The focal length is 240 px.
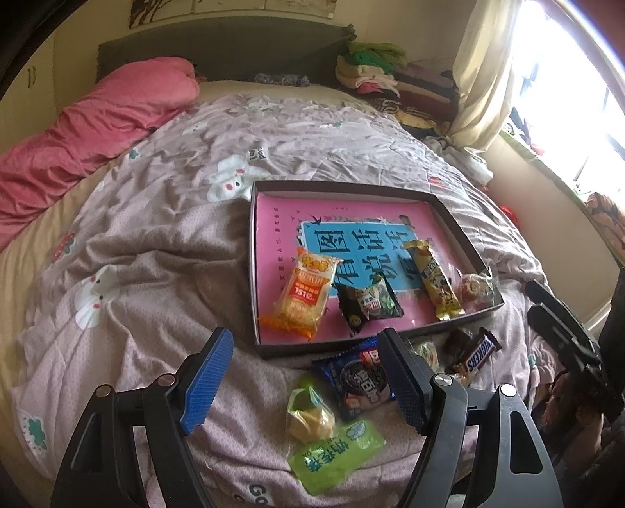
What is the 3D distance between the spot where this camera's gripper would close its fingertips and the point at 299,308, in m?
0.072

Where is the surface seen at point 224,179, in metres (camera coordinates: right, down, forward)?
(-0.126, -0.133, 0.336)

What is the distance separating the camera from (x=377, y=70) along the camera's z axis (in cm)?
123.2

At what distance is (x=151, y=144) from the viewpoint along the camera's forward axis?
437 mm

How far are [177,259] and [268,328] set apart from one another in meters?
0.125

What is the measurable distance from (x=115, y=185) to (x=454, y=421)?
50.7 cm

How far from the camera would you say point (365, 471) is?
0.137 meters

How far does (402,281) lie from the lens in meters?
0.269

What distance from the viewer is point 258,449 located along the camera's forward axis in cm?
13.6

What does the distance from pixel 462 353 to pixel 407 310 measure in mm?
85

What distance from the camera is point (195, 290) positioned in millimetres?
229

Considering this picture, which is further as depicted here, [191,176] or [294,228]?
[191,176]

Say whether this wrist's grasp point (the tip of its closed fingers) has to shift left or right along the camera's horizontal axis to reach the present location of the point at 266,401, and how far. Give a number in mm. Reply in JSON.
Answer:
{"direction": "left", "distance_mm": 31}

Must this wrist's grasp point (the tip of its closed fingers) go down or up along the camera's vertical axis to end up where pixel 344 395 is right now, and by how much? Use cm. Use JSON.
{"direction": "down", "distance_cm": 6.6}

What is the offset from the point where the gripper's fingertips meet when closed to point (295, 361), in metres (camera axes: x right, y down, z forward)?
(-0.009, 0.043, 0.059)

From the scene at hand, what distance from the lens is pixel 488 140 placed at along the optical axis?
1.095 m

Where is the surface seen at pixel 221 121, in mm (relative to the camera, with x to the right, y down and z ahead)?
(-237, -402, 545)

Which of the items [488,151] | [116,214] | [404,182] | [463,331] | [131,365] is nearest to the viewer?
[131,365]

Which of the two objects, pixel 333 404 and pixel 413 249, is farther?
pixel 413 249

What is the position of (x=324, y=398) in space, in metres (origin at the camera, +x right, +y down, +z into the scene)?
(0.013, 0.105, 0.174)

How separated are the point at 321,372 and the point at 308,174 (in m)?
0.335

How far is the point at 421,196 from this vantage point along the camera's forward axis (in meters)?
0.364

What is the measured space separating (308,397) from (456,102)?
2114 mm

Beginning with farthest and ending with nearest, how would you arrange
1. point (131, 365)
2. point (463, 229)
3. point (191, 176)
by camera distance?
point (463, 229), point (191, 176), point (131, 365)

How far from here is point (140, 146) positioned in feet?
1.389

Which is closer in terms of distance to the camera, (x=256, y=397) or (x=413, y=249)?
(x=256, y=397)

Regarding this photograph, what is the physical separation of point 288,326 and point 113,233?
0.782 ft
